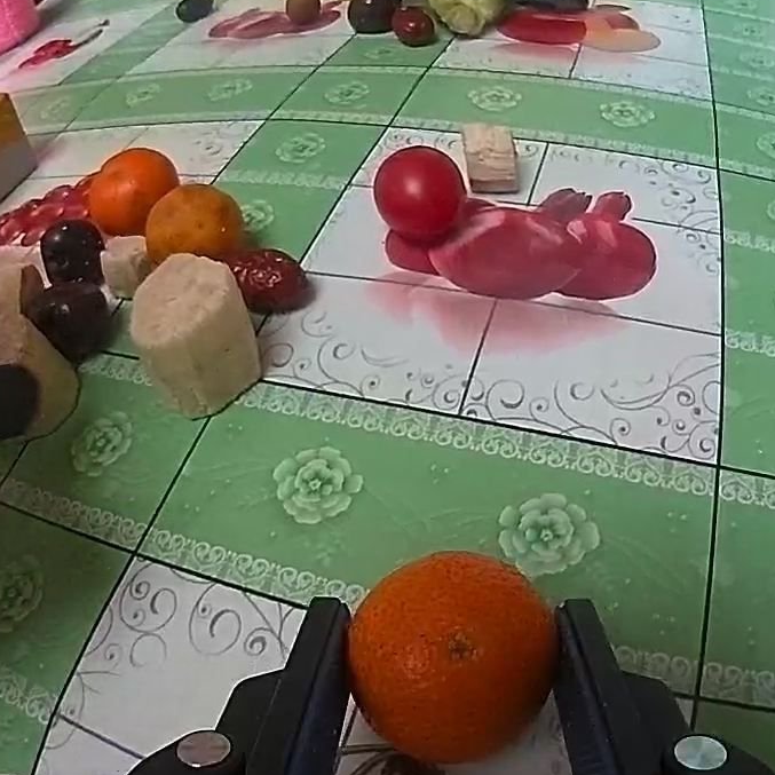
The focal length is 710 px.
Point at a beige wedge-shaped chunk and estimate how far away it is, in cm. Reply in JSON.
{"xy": [191, 325], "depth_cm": 16.4}
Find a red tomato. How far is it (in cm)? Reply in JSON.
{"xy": [420, 190], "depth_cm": 20.5}
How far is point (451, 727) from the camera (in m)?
0.096
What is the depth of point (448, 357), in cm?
19.0
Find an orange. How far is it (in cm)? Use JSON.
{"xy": [451, 645], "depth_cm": 9.4}
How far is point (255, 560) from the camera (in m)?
0.158
